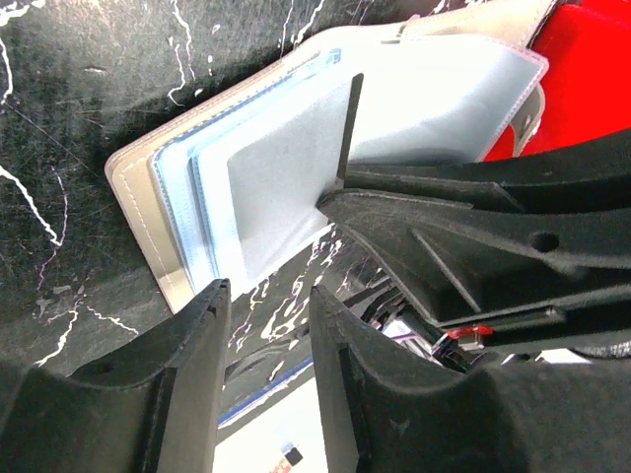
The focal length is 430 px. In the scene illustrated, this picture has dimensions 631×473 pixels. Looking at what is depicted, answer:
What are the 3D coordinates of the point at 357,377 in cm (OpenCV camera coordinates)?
(0.7, 2.4, 7.2)

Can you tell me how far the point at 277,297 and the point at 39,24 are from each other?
0.19m

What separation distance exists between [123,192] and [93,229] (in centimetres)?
1.5

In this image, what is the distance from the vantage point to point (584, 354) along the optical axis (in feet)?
0.68

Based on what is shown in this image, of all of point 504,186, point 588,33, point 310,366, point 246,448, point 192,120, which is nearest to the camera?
point 192,120

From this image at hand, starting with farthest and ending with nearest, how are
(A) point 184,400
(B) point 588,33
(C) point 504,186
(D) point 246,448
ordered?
(D) point 246,448, (B) point 588,33, (C) point 504,186, (A) point 184,400

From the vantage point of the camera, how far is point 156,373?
6.9cm

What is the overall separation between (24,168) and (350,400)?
0.09 meters

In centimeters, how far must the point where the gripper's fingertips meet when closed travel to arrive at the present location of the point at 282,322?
14.3

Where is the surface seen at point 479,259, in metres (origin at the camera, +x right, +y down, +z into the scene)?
(0.065, 0.009, 0.177)

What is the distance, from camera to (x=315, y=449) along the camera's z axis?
2.878 feet

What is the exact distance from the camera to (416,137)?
0.18 metres

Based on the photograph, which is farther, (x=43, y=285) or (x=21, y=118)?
(x=43, y=285)

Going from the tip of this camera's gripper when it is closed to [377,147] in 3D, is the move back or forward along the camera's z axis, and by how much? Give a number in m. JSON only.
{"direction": "forward", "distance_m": 0.029}

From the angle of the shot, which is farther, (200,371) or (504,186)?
(504,186)

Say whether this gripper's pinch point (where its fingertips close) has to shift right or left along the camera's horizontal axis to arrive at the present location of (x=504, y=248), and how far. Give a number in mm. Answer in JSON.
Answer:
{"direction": "right", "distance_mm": 84}

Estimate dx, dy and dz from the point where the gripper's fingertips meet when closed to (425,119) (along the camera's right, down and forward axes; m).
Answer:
(0.061, -0.066, 0.029)

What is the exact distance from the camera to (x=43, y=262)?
110mm

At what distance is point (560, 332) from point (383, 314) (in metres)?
0.32

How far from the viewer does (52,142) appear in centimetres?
9.0

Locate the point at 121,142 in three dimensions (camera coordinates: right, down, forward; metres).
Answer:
(-0.049, -0.024, 0.104)

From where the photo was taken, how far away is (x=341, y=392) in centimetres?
7.9

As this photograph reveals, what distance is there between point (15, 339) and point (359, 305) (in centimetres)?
32.3

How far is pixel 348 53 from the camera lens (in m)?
0.14

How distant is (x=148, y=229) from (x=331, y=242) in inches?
5.46

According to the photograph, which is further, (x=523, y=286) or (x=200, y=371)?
(x=523, y=286)

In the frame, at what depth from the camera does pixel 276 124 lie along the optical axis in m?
0.14
